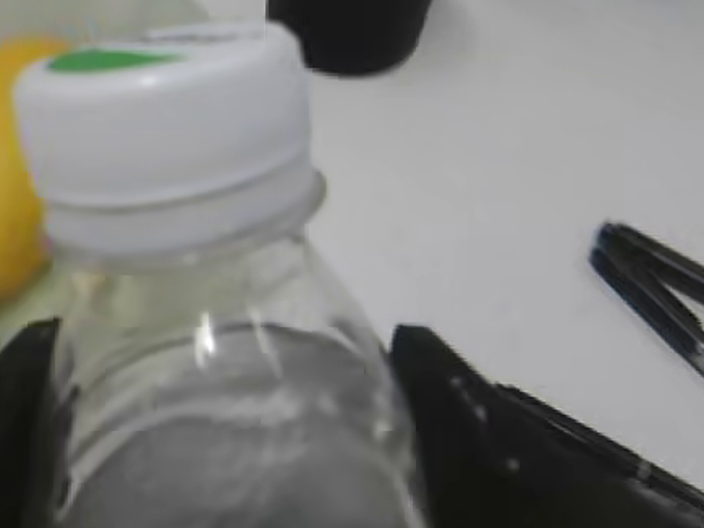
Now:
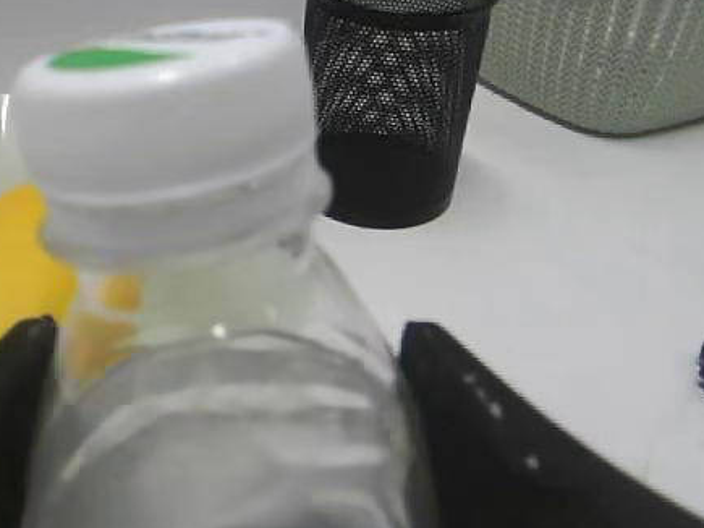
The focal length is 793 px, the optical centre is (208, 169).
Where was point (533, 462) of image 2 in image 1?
on the gripper
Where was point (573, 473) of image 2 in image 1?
on the gripper
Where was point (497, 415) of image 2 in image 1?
on the gripper
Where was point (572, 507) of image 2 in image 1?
on the gripper
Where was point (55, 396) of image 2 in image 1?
on the gripper
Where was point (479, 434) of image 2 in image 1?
on the gripper
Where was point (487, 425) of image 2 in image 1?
on the gripper
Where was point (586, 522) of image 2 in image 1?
on the gripper
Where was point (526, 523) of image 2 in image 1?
on the gripper
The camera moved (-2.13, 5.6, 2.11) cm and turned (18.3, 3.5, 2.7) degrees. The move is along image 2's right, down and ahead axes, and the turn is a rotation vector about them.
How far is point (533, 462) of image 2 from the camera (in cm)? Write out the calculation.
In image 1: it moves with the camera, so can't triangulate
Depth ≈ 8.1 cm
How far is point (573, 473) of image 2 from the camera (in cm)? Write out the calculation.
In image 1: it moves with the camera, so can't triangulate
Depth ≈ 7.9 cm
